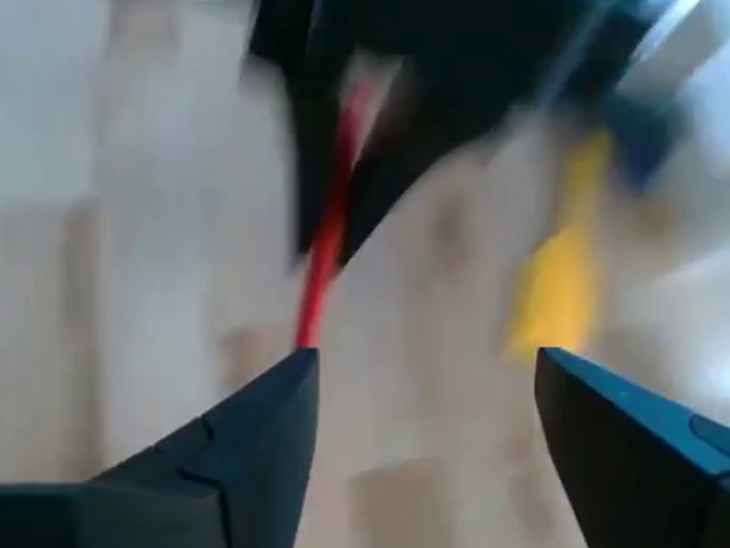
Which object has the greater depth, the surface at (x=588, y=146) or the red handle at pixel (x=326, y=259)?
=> the surface at (x=588, y=146)
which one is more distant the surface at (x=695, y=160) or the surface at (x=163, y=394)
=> the surface at (x=695, y=160)
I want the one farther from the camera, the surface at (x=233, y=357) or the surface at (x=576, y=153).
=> the surface at (x=576, y=153)
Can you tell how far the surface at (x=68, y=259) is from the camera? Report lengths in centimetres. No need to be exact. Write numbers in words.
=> twenty centimetres
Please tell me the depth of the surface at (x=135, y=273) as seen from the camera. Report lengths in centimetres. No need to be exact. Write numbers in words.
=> twenty-one centimetres
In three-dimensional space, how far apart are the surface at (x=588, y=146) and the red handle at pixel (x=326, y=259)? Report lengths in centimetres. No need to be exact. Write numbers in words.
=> eighteen centimetres
